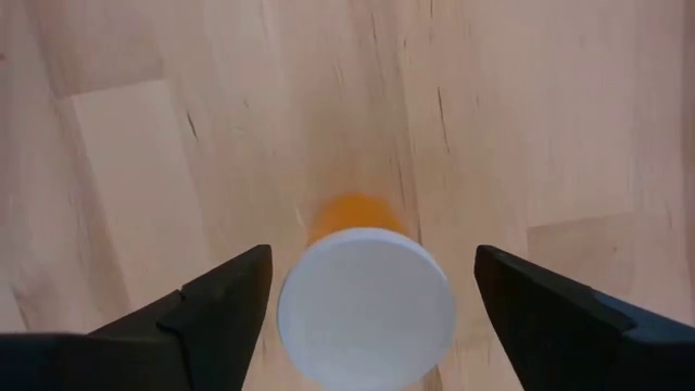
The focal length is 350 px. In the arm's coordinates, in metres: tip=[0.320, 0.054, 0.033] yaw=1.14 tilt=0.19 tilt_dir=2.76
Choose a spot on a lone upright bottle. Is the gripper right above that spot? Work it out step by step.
Lone upright bottle: at (365, 293)
Spot straight below the gripper: (379, 257)
Gap right in the picture ≈ -0.005 m
Gap up in the picture ≈ -0.001 m
Picture right, in the arm's axes = (cos(yaw), sin(yaw)) = (cos(1.14), sin(1.14)) = (0.418, 0.909)
Picture up, in the arm's axes = (-sin(yaw), cos(yaw)) = (-0.909, 0.418)
Move = gap right × picture right + gap up × picture up = -0.005 × (0.418, 0.909) + (-0.001) × (-0.909, 0.418) = (-0.001, -0.005) m
New position = tip + move = (0.320, 0.054) + (-0.001, -0.005) = (0.319, 0.049) m
Length of the move = √((-0.001)² + (-0.005)²) = 0.005 m
Lined up (within 0.02 m)? 0.005 < 0.02, so yes
